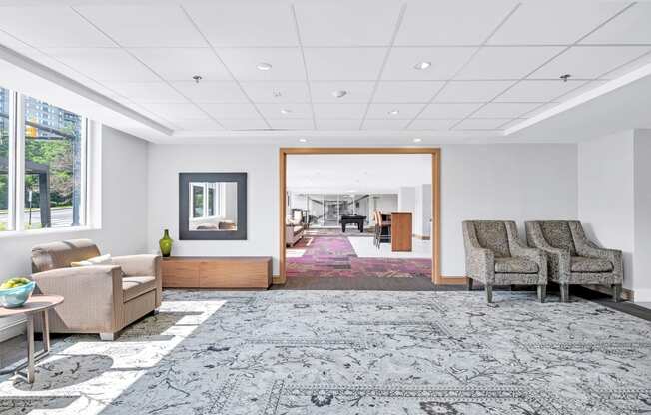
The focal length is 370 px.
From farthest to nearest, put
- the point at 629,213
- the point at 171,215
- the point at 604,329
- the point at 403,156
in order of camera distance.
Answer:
the point at 403,156
the point at 171,215
the point at 629,213
the point at 604,329

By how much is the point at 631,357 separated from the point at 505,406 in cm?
163

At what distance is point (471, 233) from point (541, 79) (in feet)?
8.95

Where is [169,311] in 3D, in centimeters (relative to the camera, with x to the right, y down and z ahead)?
(-187, 125, 438)

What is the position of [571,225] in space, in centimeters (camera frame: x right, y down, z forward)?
(378, 28, 561)

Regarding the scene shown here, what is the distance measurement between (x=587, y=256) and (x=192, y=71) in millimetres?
5629

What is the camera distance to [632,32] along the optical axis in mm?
2396

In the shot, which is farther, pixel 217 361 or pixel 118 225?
pixel 118 225

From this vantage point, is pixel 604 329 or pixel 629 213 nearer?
pixel 604 329

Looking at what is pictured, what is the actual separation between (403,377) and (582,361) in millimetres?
1556

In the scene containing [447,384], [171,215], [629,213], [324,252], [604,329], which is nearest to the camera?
[447,384]

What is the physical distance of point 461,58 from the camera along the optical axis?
2.85 m

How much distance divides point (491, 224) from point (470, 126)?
1638 millimetres

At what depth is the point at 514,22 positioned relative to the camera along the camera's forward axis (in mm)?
2307

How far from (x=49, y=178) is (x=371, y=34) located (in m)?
3.91

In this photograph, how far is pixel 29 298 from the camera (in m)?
2.95

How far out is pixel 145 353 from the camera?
123 inches

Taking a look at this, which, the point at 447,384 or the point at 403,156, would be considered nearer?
the point at 447,384

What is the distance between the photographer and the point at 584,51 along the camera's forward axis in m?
2.70

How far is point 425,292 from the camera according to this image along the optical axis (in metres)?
5.38

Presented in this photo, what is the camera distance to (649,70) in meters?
2.88

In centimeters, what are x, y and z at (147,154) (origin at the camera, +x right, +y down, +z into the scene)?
(-292, -88, 598)

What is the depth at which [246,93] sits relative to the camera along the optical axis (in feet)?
12.1
